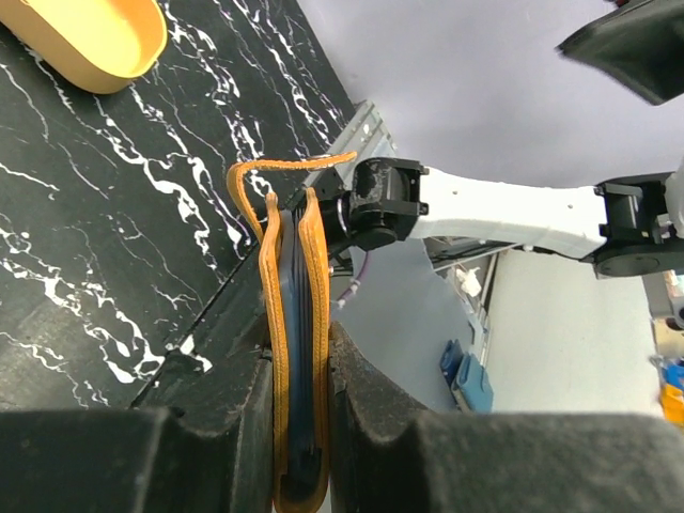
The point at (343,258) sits 618 millimetres from the camera.
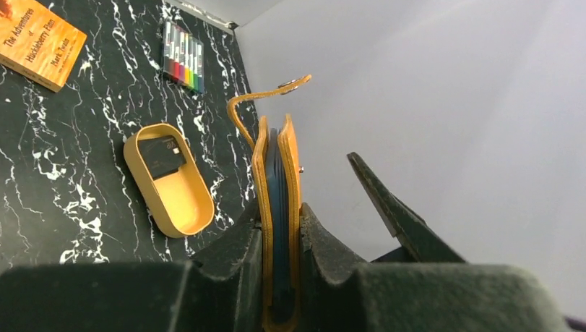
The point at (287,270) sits 106 millimetres from the camera.
